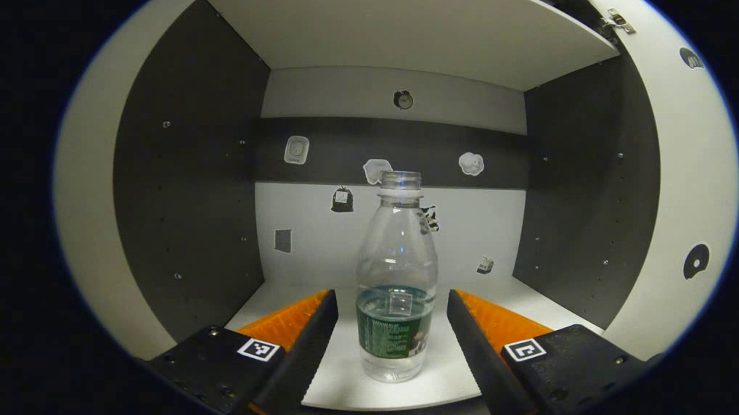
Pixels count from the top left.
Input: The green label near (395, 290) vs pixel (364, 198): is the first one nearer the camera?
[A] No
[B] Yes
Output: B
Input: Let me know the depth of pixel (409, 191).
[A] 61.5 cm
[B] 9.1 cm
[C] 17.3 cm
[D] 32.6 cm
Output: C
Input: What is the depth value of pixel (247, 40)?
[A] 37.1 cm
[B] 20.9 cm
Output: B
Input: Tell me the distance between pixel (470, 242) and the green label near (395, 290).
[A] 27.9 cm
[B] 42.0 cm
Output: A
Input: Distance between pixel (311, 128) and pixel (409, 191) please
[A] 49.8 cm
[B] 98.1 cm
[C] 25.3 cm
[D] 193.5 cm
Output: C
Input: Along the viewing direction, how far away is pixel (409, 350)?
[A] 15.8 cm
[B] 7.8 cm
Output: A
